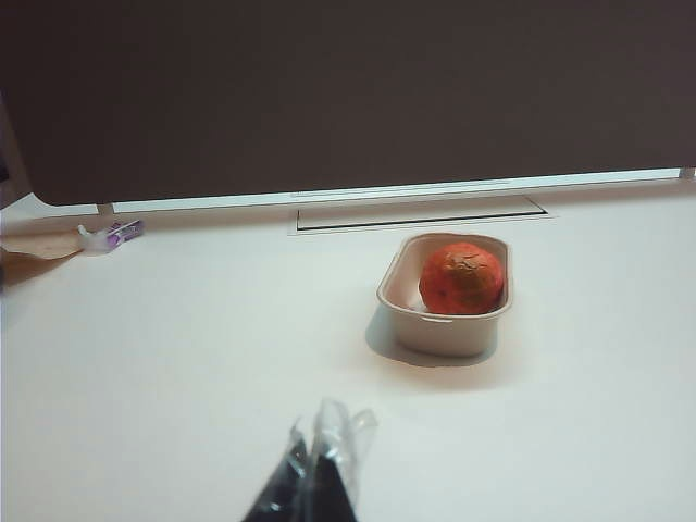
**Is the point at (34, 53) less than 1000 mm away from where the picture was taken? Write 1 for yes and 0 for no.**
1

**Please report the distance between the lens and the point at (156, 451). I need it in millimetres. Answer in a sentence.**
Along the camera's viewing axis, the point at (156, 451) is 332 mm out.

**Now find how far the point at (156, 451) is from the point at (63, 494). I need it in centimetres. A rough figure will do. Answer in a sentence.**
Measured point to point, the point at (63, 494) and the point at (156, 451) are 6 cm apart.

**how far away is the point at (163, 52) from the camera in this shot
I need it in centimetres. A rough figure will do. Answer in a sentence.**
The depth of the point at (163, 52) is 69 cm.

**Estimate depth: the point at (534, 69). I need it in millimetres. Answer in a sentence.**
The z-distance from the camera to the point at (534, 69) is 755 mm.

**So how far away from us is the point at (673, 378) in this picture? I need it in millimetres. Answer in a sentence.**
The point at (673, 378) lies at roughly 379 mm from the camera.

